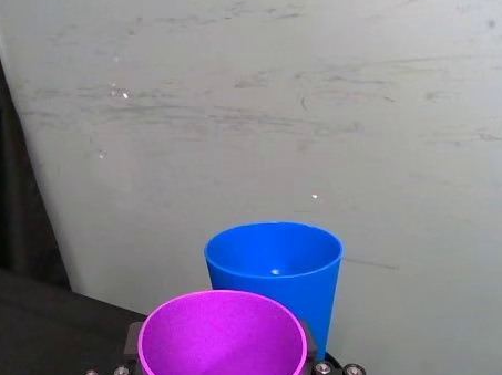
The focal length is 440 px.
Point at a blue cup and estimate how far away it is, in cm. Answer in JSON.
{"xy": [276, 267], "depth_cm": 23.1}
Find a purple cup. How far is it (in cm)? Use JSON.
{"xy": [222, 372], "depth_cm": 16.4}
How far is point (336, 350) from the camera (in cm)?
67.8
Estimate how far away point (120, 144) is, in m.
0.778
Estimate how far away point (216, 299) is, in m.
0.158
